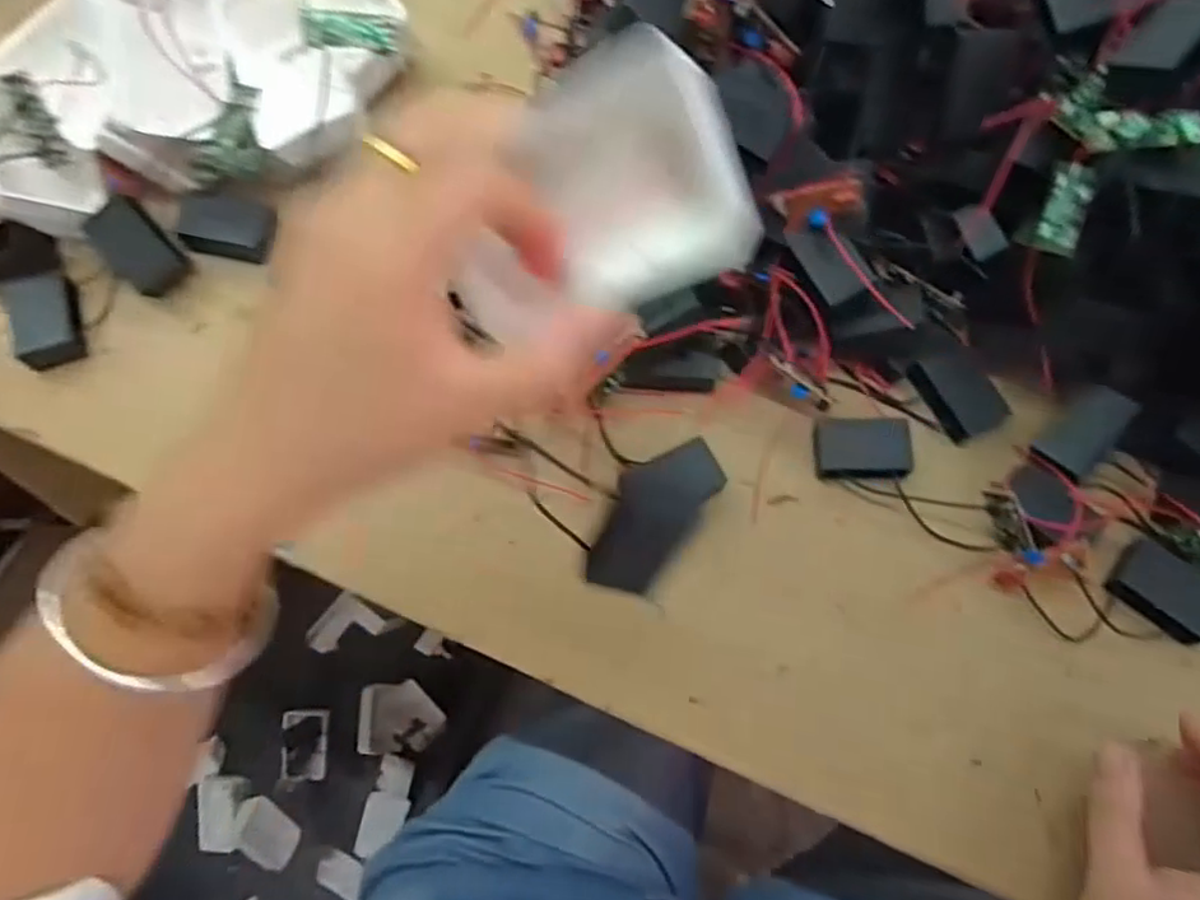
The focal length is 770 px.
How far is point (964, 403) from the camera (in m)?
0.403
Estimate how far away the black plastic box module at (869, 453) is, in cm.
39.9
